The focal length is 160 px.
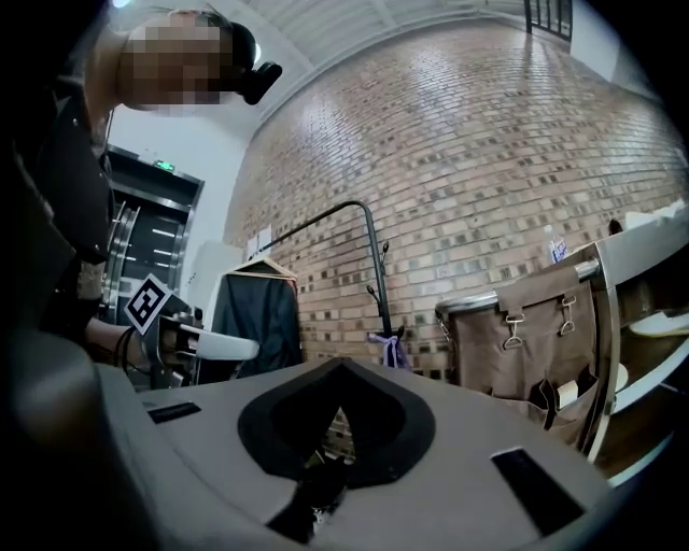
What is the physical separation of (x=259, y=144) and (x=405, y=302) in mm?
3551

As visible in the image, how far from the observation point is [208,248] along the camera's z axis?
1.355 metres

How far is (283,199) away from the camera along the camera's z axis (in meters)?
1.386

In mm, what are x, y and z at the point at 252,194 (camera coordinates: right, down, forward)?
(-1224, -1090, 1871)

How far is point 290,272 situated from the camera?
3.569 feet

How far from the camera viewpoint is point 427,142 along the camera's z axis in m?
0.733

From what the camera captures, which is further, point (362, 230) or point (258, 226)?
point (258, 226)

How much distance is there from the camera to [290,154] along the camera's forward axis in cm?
153.9

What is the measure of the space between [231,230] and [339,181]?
1.894 meters

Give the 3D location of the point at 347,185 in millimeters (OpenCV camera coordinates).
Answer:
(19, -598, 997)

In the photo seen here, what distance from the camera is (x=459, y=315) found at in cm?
28.4

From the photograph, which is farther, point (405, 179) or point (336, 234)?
point (336, 234)

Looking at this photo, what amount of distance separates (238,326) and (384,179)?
1.179m

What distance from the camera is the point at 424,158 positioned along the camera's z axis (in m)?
0.736

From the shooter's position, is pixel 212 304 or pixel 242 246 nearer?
pixel 212 304

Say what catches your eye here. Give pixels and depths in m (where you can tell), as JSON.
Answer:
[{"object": "dark strap", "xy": [315, 497]}, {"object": "coat rack", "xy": [379, 269], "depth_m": 0.548}]

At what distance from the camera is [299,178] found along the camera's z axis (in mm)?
1315

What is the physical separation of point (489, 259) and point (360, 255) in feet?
1.995
